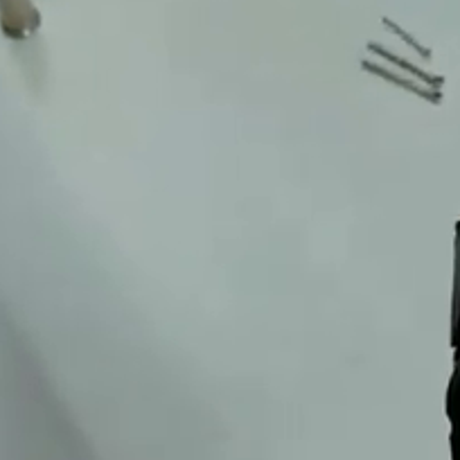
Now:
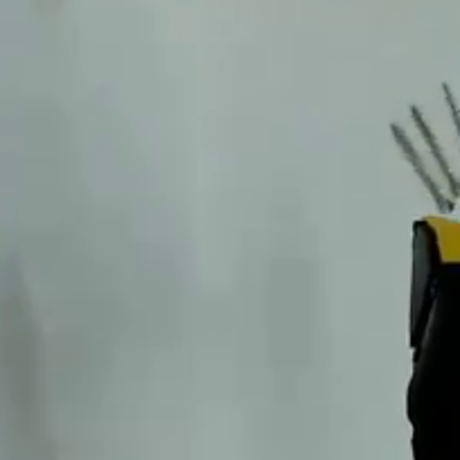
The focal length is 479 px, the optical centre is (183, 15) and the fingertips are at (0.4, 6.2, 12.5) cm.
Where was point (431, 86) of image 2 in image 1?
[377, 25]
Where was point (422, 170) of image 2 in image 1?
[397, 79]
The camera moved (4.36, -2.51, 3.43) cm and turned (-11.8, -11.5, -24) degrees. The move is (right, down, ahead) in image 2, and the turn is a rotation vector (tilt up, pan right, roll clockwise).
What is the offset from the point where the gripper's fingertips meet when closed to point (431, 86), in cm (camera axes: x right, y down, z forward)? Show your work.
In image 1: (377, 25)
Lens distortion: too large to triangulate
Depth by eye ≈ 21.9 cm
Right of the camera ≈ 12.6 cm
Down from the camera ≈ 3.6 cm
Offset = (right, down, depth) − fingertips = (12.6, 3.6, 21.9) − (0.4, 6.2, 12.5) = (12.2, -2.6, 9.4) cm
If I closed now, would that point be between the fingertips? no
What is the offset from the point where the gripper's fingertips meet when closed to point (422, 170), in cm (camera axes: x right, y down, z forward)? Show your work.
In image 1: (397, 79)
Lens distortion: large, but it has little effect on this depth
With the camera's turn undone = (397, 79) rotated by (11.8, 11.5, 24) degrees = (485, 94)
Shift in y = 94 − 170 = -76 px
Pixels from centre = 94 − 15 = 79 px
Depth = (focal length × move down − pixels from centre × move ahead) ÷ shift = (479 × (-2.51) − 79 × 3.43) ÷ (-76) = (-1202.29 − 270.97) ÷ (-76) = -1473.26 ÷ (-76) = 19.4 cm
Right of the camera ≈ 11.1 cm
Down from the camera ≈ 7.1 cm
Offset = (right, down, depth) − fingertips = (11.1, 7.1, 19.4) − (0.4, 6.2, 12.5) = (10.7, 0.9, 6.9) cm
If I closed now, would that point be between the fingertips? no
